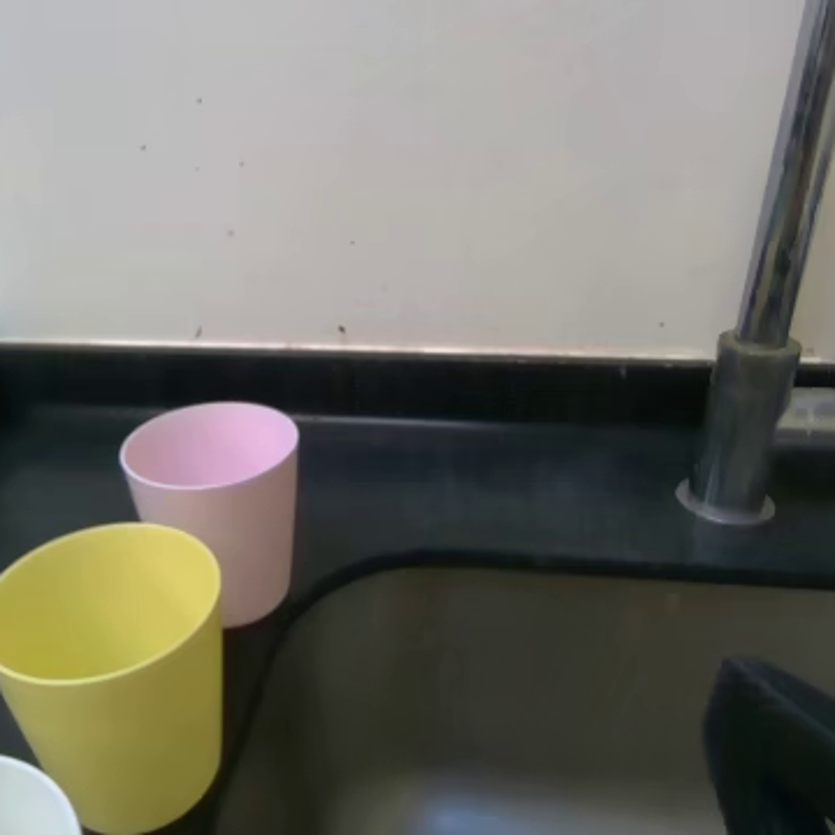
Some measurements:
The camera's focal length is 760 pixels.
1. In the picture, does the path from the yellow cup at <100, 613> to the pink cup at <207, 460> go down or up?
up
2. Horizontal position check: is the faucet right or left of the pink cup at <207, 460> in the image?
right
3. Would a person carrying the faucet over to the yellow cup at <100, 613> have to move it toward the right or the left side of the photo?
left
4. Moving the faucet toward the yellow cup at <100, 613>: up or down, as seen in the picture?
down
